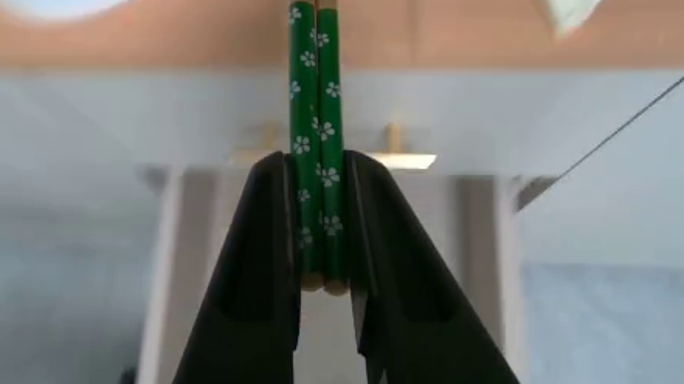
Could you check which is nearer to the camera, the surface at (x=512, y=301) or the surface at (x=179, y=42)?
=> surface at (x=179, y=42)
Estimate depth: the surface at (x=50, y=333). Use inches. Digits only.
=> 40.1
depth of the surface at (x=585, y=338)
Use inches. Digits only.
=> 39.3
